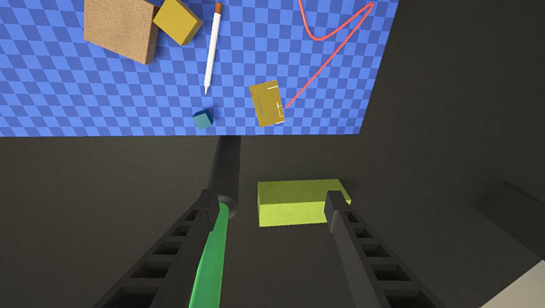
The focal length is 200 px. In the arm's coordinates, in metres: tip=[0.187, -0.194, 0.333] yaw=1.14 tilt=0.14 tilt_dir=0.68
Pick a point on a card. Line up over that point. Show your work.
Card: pixel (267, 102)
Where the gripper would land: (254, 94)
Gap right in the picture ≈ 0.024 m
Gap up in the picture ≈ -0.018 m
Picture right, in the arm's axes = (cos(yaw), sin(yaw)) = (cos(1.14), sin(1.14)) = (0.418, 0.909)
Picture up, in the arm's axes = (-sin(yaw), cos(yaw)) = (-0.909, 0.418)
Move = gap right × picture right + gap up × picture up = 0.024 × (0.418, 0.909) + (-0.018) × (-0.909, 0.418) = (0.026, 0.014) m
Target = tip + move = (0.187, -0.194) + (0.026, 0.014) = (0.213, -0.180) m
Length of the move = √(0.026² + 0.014²) = 0.030 m
Lined up before the move (within 0.02 m)? 0.030 ≥ 0.02, so no
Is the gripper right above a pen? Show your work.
Pen: pixel (213, 45)
Where the gripper would land: (254, 94)
Gap right in the picture ≈ -0.065 m
Gap up in the picture ≈ 0.081 m
Picture right, in the arm's axes = (cos(yaw), sin(yaw)) = (cos(1.14), sin(1.14)) = (0.418, 0.909)
Picture up, in the arm's axes = (-sin(yaw), cos(yaw)) = (-0.909, 0.418)
Move = gap right × picture right + gap up × picture up = -0.065 × (0.418, 0.909) + 0.081 × (-0.909, 0.418) = (-0.101, -0.025) m
Target = tip + move = (0.187, -0.194) + (-0.101, -0.025) = (0.086, -0.219) m
Length of the move = √((-0.101)² + (-0.025)²) = 0.104 m
Lined up (within 0.02 m)? 0.104 ≥ 0.02, so no
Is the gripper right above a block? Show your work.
Block: pixel (177, 21)
Where the gripper would land: (254, 94)
Gap right in the picture ≈ -0.104 m
Gap up in the picture ≈ 0.111 m
Picture right, in the arm's axes = (cos(yaw), sin(yaw)) = (cos(1.14), sin(1.14)) = (0.418, 0.909)
Picture up, in the arm's axes = (-sin(yaw), cos(yaw)) = (-0.909, 0.418)
Move = gap right × picture right + gap up × picture up = -0.104 × (0.418, 0.909) + 0.111 × (-0.909, 0.418) = (-0.144, -0.048) m
Target = tip + move = (0.187, -0.194) + (-0.144, -0.048) = (0.043, -0.242) m
Length of the move = √((-0.144)² + (-0.048)²) = 0.152 m
Lined up (within 0.02 m)? 0.152 ≥ 0.02, so no
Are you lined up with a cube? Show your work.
Cube: pixel (203, 119)
Where the gripper would land: (254, 94)
Gap right in the picture ≈ -0.097 m
Gap up in the picture ≈ -0.038 m
Picture right, in the arm's axes = (cos(yaw), sin(yaw)) = (cos(1.14), sin(1.14)) = (0.418, 0.909)
Picture up, in the arm's axes = (-sin(yaw), cos(yaw)) = (-0.909, 0.418)
Move = gap right × picture right + gap up × picture up = -0.097 × (0.418, 0.909) + (-0.038) × (-0.909, 0.418) = (-0.006, -0.104) m
Target = tip + move = (0.187, -0.194) + (-0.006, -0.104) = (0.181, -0.298) m
Length of the move = √((-0.006)² + (-0.104)²) = 0.104 m
Lined up (within 0.02 m)? 0.104 ≥ 0.02, so no
